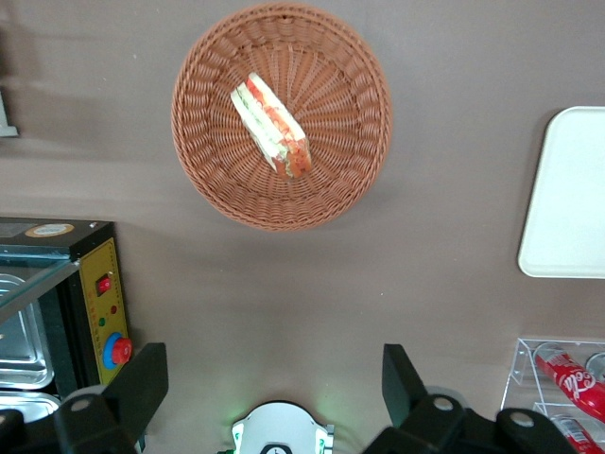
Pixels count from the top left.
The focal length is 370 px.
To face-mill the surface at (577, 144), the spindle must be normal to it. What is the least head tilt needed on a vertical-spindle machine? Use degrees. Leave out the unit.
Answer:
0
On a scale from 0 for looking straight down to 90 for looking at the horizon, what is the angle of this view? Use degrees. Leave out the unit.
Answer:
19
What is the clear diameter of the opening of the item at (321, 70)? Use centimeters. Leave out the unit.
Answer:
27.4
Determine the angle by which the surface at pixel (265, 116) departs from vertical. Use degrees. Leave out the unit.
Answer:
42
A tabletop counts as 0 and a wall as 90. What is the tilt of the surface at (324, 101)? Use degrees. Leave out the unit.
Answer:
2
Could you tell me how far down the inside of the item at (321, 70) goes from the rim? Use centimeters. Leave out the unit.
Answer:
4.6
